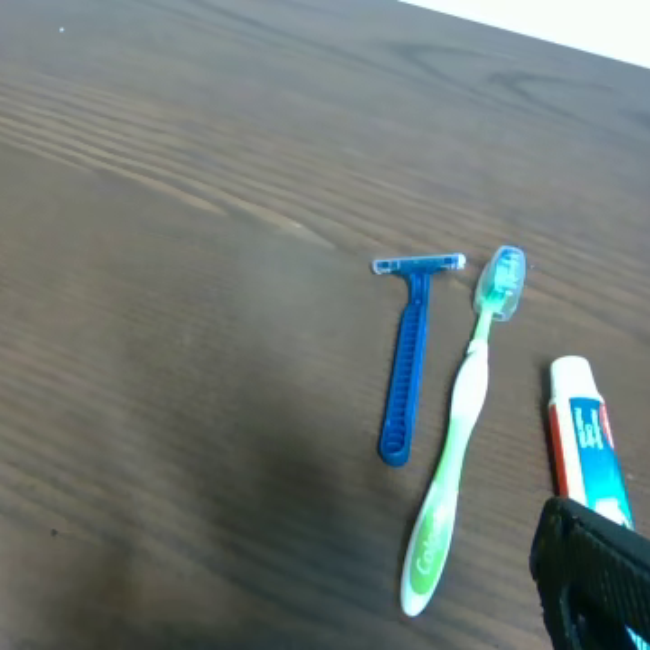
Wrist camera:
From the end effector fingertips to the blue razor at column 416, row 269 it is nine inches.
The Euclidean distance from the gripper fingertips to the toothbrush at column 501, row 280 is nine inches.
